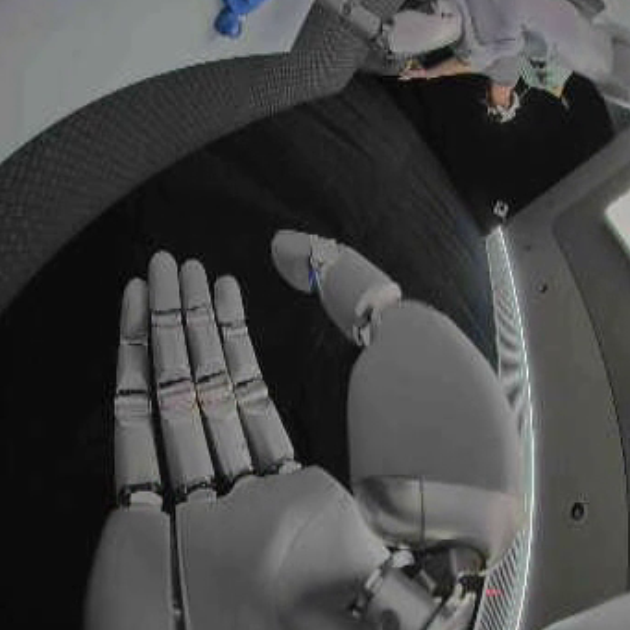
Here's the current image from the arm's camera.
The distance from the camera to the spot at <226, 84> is twenty-four centimetres.
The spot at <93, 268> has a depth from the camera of eighteen centimetres.
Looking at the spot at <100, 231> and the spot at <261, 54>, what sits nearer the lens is the spot at <100, 231>.
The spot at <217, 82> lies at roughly twenty-three centimetres from the camera.
